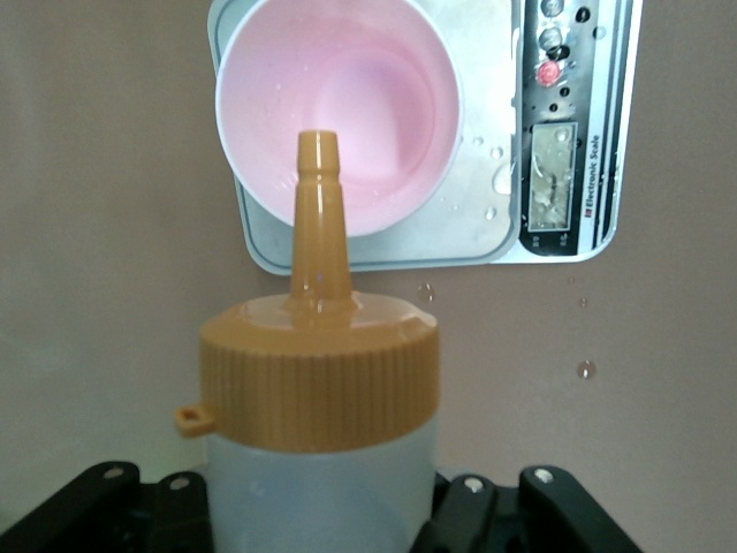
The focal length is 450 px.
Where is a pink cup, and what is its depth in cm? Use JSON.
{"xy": [362, 69], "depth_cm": 18.9}
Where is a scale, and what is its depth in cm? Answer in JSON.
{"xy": [527, 190], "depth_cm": 23.1}
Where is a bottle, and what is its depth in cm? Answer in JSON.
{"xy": [316, 409], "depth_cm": 8.0}
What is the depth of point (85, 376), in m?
0.337
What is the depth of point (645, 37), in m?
0.221
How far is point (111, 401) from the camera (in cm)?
34.3
